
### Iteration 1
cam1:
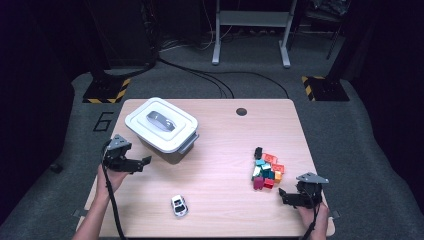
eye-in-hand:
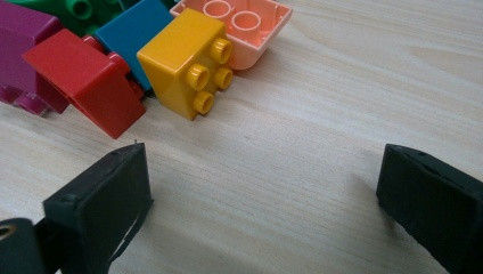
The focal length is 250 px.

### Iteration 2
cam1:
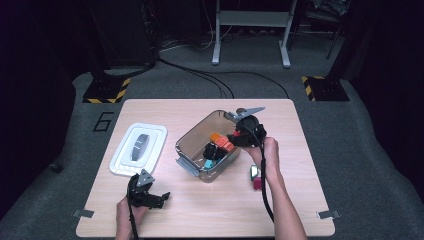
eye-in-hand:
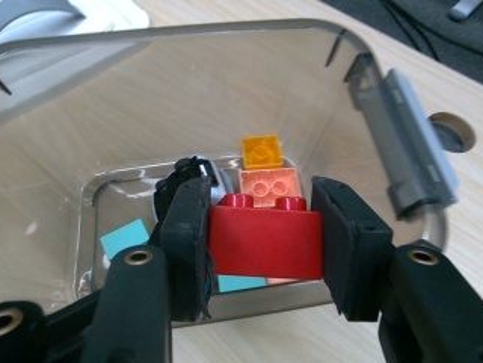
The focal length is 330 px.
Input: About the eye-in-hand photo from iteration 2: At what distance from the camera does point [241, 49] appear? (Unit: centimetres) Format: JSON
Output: {"answer_cm": 21.1}
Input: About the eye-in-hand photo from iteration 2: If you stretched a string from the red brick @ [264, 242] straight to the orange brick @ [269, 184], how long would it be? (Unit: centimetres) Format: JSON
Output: {"answer_cm": 17.6}
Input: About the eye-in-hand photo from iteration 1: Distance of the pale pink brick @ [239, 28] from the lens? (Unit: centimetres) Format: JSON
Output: {"answer_cm": 10.8}
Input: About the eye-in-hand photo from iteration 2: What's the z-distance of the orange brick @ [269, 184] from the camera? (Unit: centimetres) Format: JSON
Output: {"answer_cm": 26.6}
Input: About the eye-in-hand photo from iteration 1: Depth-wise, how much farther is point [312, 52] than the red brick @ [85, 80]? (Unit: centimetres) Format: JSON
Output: {"answer_cm": 4.9}
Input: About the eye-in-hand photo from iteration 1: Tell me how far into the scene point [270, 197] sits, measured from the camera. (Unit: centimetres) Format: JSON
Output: {"answer_cm": 9.8}
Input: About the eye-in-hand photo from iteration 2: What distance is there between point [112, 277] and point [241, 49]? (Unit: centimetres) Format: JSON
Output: {"answer_cm": 18.2}
